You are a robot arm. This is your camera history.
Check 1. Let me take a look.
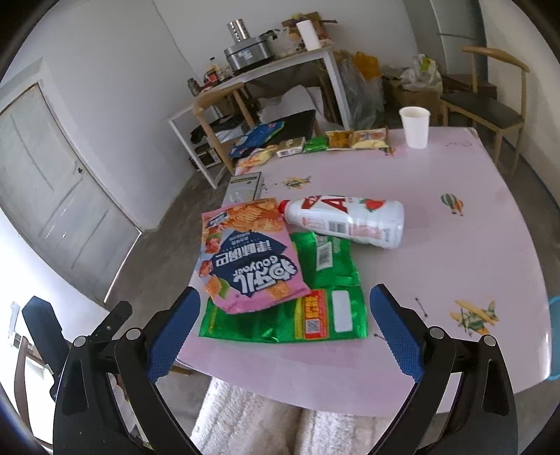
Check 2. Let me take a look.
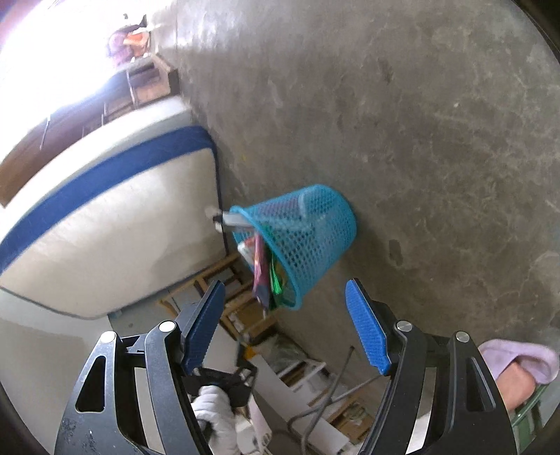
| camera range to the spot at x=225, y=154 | 990 millimeters |
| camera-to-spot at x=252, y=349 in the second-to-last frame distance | 243 millimeters |
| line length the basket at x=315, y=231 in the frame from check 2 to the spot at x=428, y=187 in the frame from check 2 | 244 millimeters |
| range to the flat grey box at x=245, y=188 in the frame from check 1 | 460 millimeters |
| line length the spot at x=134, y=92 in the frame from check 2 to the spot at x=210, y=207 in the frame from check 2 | 1135 millimeters |
